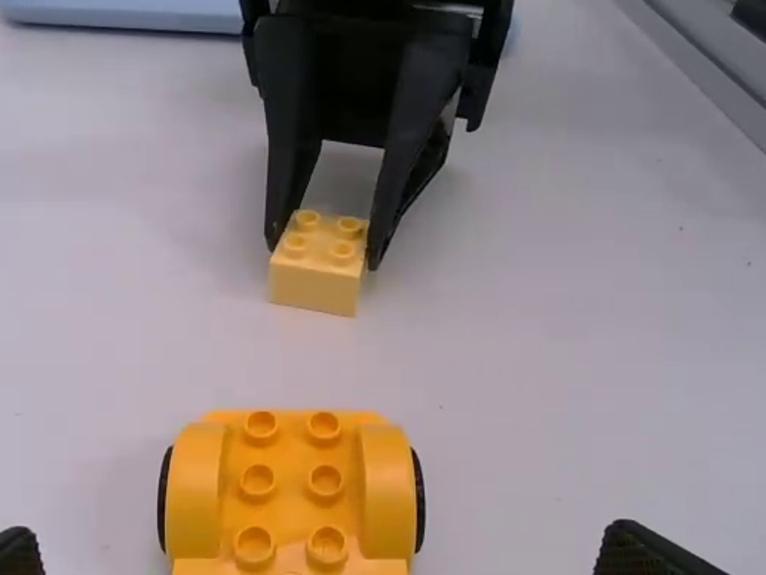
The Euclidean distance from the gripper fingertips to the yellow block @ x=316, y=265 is 12.3 centimetres.
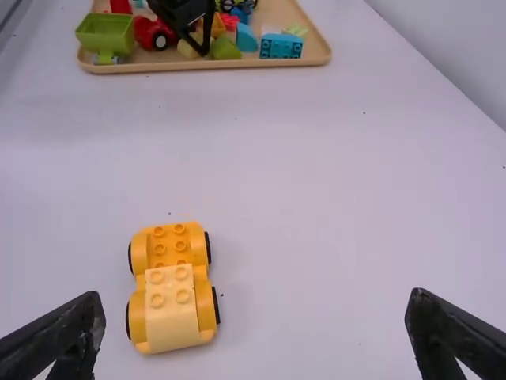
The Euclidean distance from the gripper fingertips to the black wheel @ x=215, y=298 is 13.0 centimetres.
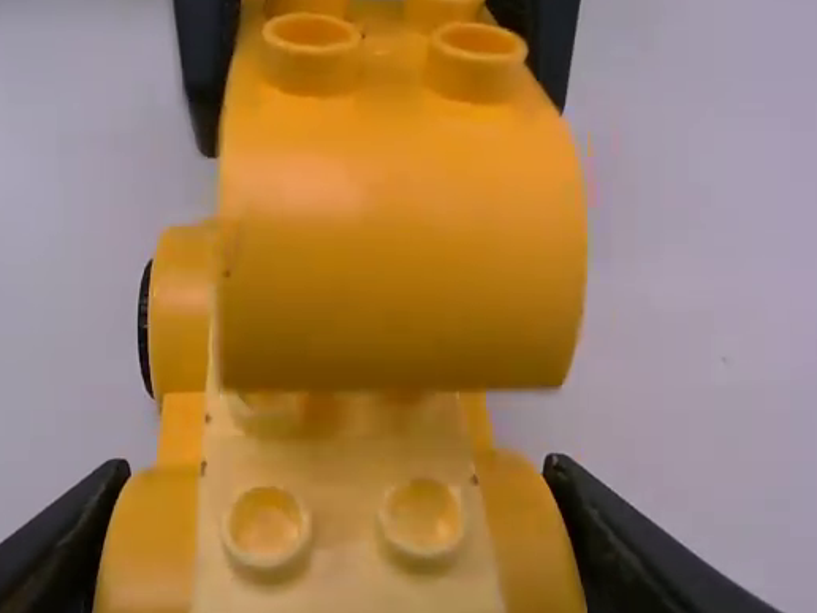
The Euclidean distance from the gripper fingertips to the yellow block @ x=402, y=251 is 5.6 centimetres.
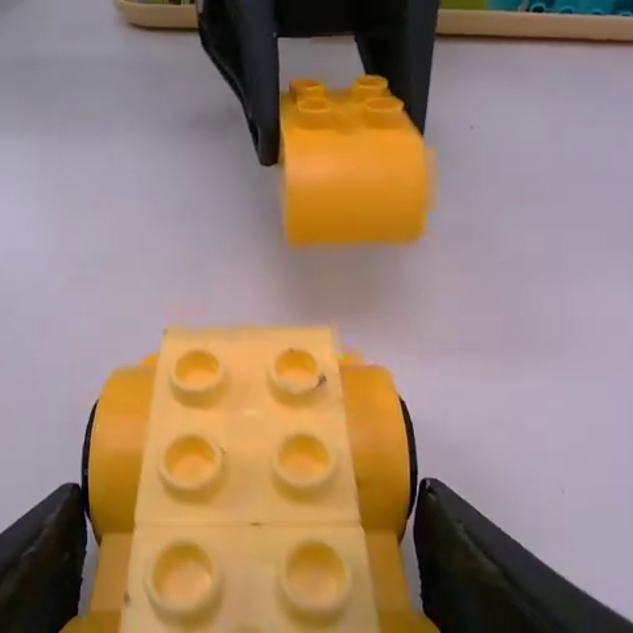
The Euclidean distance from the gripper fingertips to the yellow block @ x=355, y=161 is 7.6 centimetres.
